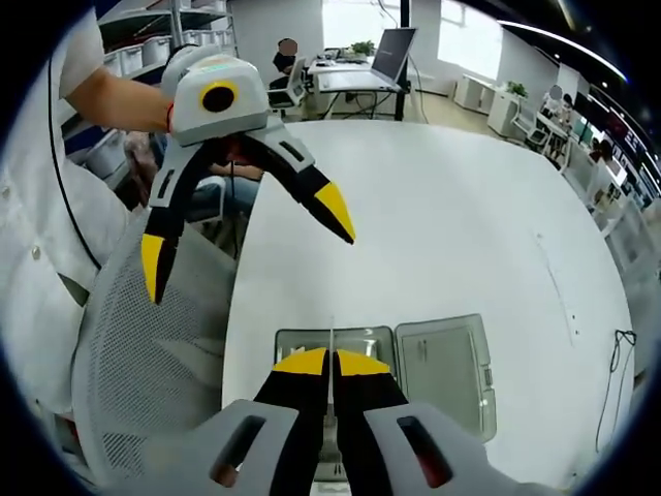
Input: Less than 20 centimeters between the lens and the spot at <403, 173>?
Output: No.
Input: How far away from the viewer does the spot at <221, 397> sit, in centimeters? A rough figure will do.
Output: 21 centimeters.
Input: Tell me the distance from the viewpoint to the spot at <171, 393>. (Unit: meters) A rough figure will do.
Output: 0.16 meters.
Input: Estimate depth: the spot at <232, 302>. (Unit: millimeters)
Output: 265 millimeters.
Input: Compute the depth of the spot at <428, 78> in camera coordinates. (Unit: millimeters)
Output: 1423 millimeters.
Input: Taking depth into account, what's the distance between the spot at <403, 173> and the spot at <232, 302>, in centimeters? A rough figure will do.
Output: 39 centimeters.
